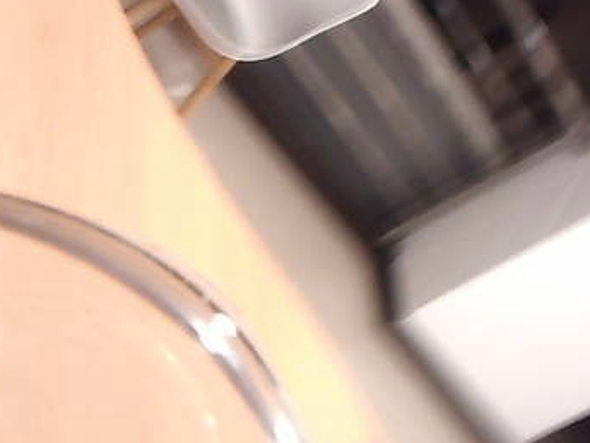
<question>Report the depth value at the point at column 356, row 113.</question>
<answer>131.6 inches</answer>
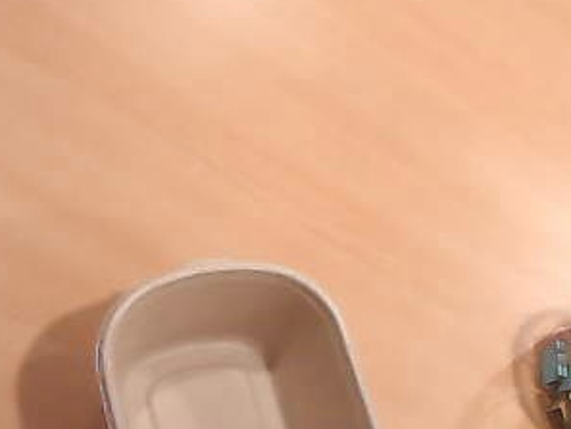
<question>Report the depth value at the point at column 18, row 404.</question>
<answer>15.8 inches</answer>
